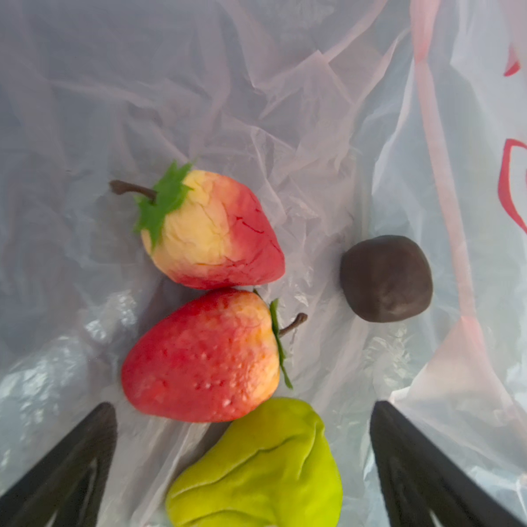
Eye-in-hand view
- Would you disagree or agree that, from the camera's view, the dark fruit at column 386, row 271 is not on the gripper's left?
- agree
- If an object at the centre and the green leaf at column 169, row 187 were listed from right to left, would the green leaf be listed after or before the centre object?
- after
- If the green leaf and the dark fruit at column 386, row 271 were packed into a tray keeping their left-to-right order from the photo, which end would the green leaf go in, right or left?
- left
- If a photographer sorted just the green leaf and the dark fruit at column 386, row 271 into near and far layers, would the green leaf go in the background or the foreground?
- the foreground
- If the image is revealed gradually from the bottom up, which of the dark fruit at column 386, row 271 or the green leaf appears first?
- the dark fruit
